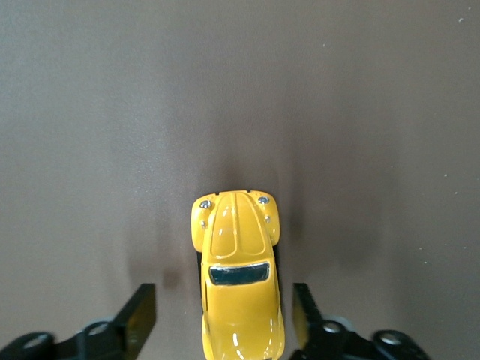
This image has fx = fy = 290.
(1) whats the distance gripper tips -> the yellow beetle car at (235, 224)
Solution: around 4.6 cm
